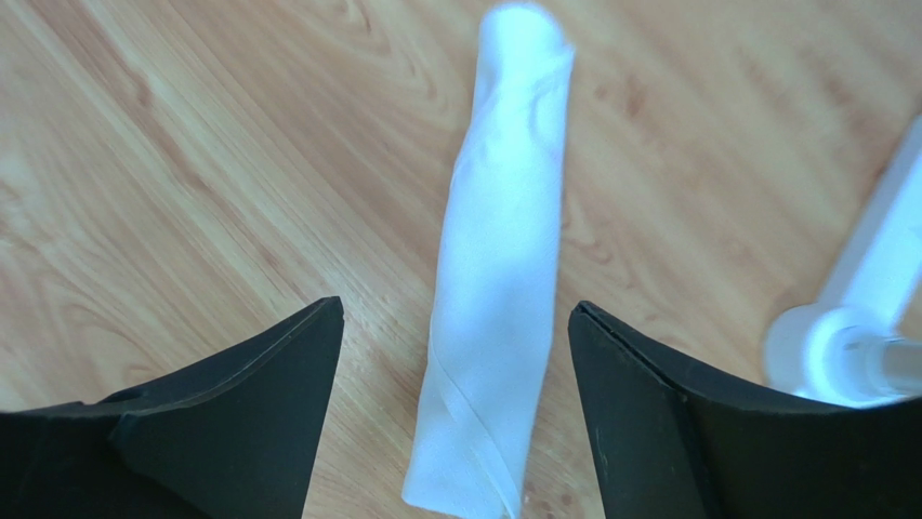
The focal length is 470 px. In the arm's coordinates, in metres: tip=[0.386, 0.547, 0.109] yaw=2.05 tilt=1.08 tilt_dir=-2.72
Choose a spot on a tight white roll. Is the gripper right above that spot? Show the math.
Tight white roll: pixel (491, 327)
Spot straight below the gripper: (440, 321)
Gap right in the image ≈ 0.022 m
Gap up in the image ≈ -0.003 m
Image right, in the arm's axes = (cos(yaw), sin(yaw)) = (cos(2.05), sin(2.05)) = (-0.461, 0.887)
Image up, in the arm's axes = (-sin(yaw), cos(yaw)) = (-0.887, -0.461)
Move = gap right × image right + gap up × image up = 0.022 × (-0.461, 0.887) + (-0.003) × (-0.887, -0.461) = (-0.007, 0.021) m
New position = tip + move = (0.386, 0.547) + (-0.007, 0.021) = (0.379, 0.568) m
Distance to move = √((-0.007)² + 0.021²) = 0.022 m
Lined up (within 0.02 m)? 0.022 ≥ 0.02, so no
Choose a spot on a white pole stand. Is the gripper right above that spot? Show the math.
White pole stand: pixel (843, 361)
Spot straight below the gripper: (440, 321)
Gap right in the image ≈ 0.194 m
Gap up in the image ≈ -0.019 m
Image right, in the arm's axes = (cos(yaw), sin(yaw)) = (cos(2.05), sin(2.05)) = (-0.461, 0.887)
Image up, in the arm's axes = (-sin(yaw), cos(yaw)) = (-0.887, -0.461)
Move = gap right × image right + gap up × image up = 0.194 × (-0.461, 0.887) + (-0.019) × (-0.887, -0.461) = (-0.073, 0.181) m
New position = tip + move = (0.386, 0.547) + (-0.073, 0.181) = (0.313, 0.728) m
Distance to move = √((-0.073)² + 0.181²) = 0.195 m
Lined up (within 0.02 m)? 0.195 ≥ 0.02, so no
